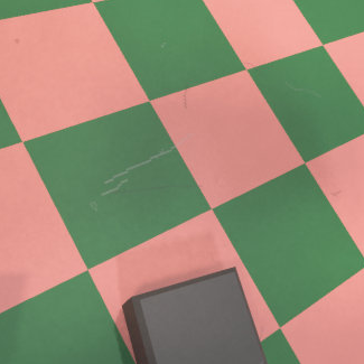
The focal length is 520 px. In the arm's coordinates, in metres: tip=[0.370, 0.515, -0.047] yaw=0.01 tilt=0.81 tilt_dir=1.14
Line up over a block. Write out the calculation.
Block: at (198, 349)
Where the gripper would land if lowered vertically: (217, 354)
Gap right in the picture: about -0.005 m
Gap up in the picture: about 0.001 m
Picture right, in the arm's axes = (cos(yaw), sin(yaw)) = (cos(0.01), sin(0.01)) = (1.000, 0.010)
Picture up, in the arm's axes = (-sin(yaw), cos(yaw)) = (-0.010, 1.000)
Move = gap right * picture right + gap up * picture up = -0.005 * (1.000, 0.010) + 0.001 * (-0.010, 1.000) = (-0.005, 0.001) m
New position = tip + move = (0.370, 0.515) + (-0.005, 0.001) = (0.365, 0.516) m
Distance to move = sqrt((-0.005)^2 + 0.001^2) = 0.005 m
Lined up to begin with (within 0.02 m)? 0.005 < 0.02, so yes
